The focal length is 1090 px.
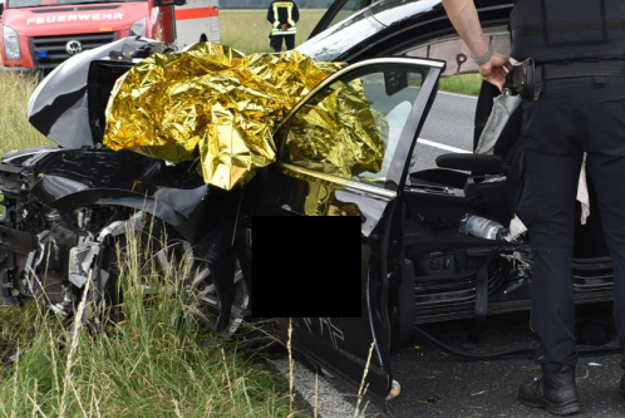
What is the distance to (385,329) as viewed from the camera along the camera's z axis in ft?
12.1

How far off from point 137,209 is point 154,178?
0.20 m

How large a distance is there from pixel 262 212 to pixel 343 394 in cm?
79

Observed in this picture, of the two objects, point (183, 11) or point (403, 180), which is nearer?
point (403, 180)

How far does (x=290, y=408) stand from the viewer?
4004 millimetres

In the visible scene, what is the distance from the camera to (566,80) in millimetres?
3928

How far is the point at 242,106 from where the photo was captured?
454cm

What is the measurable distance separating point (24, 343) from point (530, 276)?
2.03 metres

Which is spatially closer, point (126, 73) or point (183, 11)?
point (126, 73)

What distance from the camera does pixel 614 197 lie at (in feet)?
13.2

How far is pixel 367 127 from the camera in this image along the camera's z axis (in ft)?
14.1

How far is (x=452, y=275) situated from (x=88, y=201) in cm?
150

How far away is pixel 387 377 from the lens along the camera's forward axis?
3.64 meters

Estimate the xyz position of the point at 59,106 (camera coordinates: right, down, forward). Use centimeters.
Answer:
(-118, -49, 540)

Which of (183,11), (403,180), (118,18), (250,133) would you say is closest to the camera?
(403,180)

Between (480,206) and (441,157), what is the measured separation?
57 centimetres

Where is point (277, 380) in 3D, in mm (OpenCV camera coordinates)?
(-130, 685, 4447)

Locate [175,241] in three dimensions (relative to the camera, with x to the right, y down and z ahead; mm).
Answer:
(-540, 128, 4513)

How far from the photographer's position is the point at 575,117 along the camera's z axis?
393 centimetres

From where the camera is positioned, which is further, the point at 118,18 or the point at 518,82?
the point at 118,18

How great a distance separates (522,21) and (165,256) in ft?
5.60

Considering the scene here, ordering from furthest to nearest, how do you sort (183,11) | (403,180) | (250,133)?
1. (183,11)
2. (250,133)
3. (403,180)

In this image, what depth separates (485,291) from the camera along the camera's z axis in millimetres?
4334
